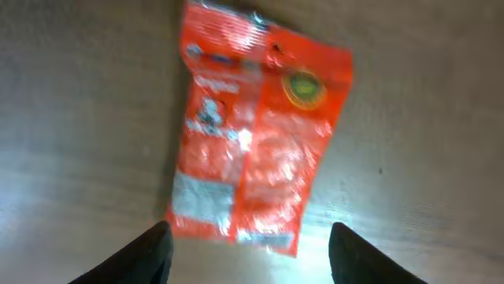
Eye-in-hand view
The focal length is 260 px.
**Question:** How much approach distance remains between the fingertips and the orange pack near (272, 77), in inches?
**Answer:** 3.4 in

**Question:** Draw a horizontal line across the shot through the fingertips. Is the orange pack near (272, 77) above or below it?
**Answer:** above

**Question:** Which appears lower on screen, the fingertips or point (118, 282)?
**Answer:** point (118, 282)

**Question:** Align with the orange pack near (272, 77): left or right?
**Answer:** right

